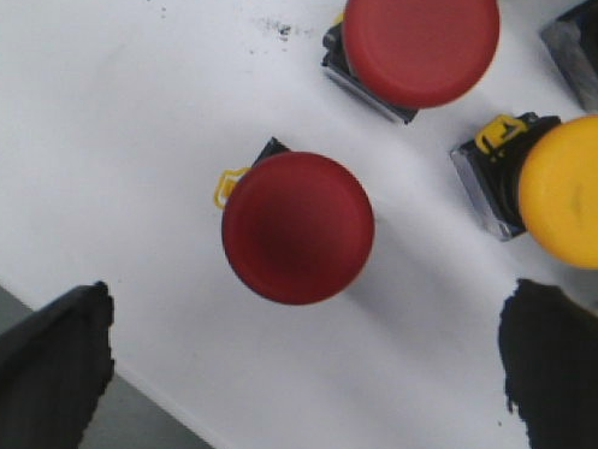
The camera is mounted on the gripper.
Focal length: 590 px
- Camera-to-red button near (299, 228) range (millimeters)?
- around 147mm
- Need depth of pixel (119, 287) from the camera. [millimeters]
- around 226mm
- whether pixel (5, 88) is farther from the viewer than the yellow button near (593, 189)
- yes
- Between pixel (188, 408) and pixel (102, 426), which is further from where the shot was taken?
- pixel (102, 426)
